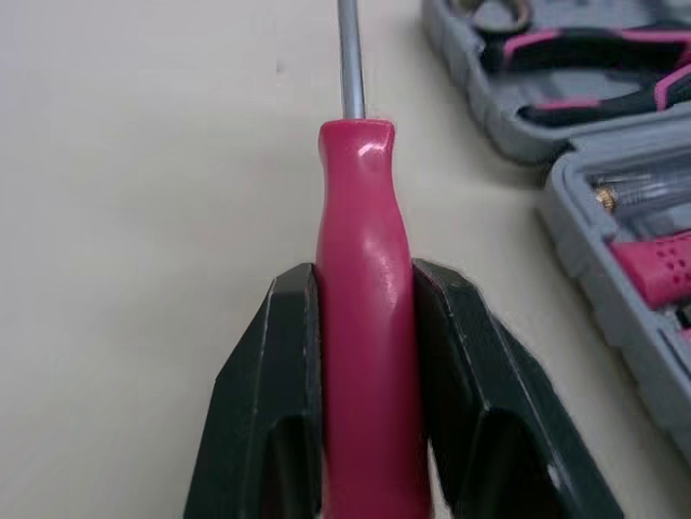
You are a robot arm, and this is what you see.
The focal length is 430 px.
> For this image, determine the depth of point <353, 315>.
0.079 metres from the camera.
> Roughly how far is point <580, 135> from point <344, 340> in the actual scene?
Somewhere around 0.147 metres.
> What's the depth to point <474, 167>?
Roughly 0.178 metres.
> Can you tell how far point <411, 367> is from the camera?
The depth is 0.076 metres.
> Tell me which of point <587, 311> and point <344, 340> sits nearer to the lens.
Closer: point <344, 340>
> From this vantage point, how far off is point <479, 133>?
0.189 metres from the camera.
> What distance separates point <580, 135> from the camera?
About 0.169 metres from the camera.
